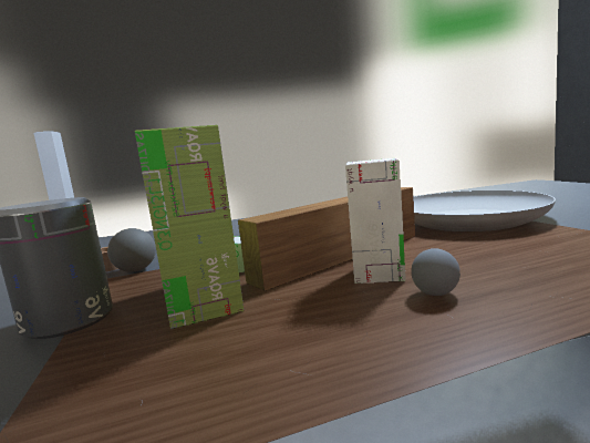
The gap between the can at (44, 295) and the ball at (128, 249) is 0.08 m.
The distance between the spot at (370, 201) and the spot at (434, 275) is 0.09 m.
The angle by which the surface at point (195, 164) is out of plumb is 0°.
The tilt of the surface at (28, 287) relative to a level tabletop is 90°.
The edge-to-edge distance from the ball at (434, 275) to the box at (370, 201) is 0.02 m.
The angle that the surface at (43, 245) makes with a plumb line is 0°.
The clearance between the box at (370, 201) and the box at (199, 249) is 0.11 m.
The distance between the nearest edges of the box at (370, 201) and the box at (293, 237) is 0.03 m.
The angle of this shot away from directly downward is 80°.
